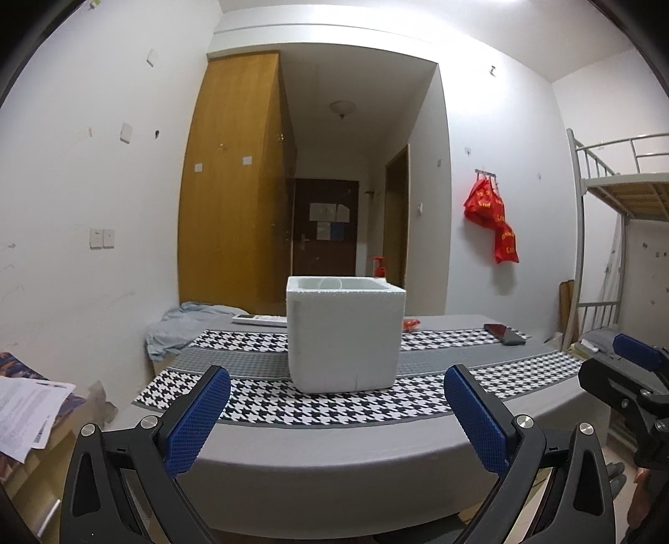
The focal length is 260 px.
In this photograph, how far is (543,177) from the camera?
1.544 metres

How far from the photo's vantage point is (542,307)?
173.8 cm

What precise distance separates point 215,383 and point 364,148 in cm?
427.8

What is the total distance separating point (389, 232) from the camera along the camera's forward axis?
304.7 cm

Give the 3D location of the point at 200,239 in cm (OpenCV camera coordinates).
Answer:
(-90.6, -34.6, 152.5)

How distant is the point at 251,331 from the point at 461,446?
1.797 feet

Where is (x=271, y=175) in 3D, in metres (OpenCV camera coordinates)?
(-0.524, -0.930, 1.876)

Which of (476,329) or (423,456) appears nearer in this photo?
(423,456)

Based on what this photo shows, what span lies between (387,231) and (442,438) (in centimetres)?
297.7

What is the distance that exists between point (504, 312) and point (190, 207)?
2424 millimetres

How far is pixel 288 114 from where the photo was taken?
92.98 inches

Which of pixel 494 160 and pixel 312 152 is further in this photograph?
pixel 312 152

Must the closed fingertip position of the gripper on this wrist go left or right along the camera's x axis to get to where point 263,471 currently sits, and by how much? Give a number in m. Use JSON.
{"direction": "left", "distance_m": 0.077}

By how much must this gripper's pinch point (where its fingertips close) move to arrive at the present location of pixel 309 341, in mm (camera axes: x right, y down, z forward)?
(-37, 35, 222)

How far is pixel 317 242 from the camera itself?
4.092 m

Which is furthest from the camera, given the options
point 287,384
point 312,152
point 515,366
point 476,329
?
point 312,152

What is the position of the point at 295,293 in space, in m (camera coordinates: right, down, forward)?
(-0.054, 0.003, 0.339)

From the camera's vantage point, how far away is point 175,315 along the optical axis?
138.8cm

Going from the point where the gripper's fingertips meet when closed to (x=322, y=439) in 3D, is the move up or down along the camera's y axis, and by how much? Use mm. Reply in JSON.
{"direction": "down", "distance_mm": 142}

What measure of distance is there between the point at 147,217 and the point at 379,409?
1.479 meters

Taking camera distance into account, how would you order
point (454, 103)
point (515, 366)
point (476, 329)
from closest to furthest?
point (515, 366) → point (476, 329) → point (454, 103)

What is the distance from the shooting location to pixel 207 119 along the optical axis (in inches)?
53.85

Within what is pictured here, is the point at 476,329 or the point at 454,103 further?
the point at 454,103

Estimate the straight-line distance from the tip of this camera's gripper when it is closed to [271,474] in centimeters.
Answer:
19.4

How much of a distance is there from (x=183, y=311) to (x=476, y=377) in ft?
5.468

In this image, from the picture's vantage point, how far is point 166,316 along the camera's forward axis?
136.7 centimetres

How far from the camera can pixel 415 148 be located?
2040mm
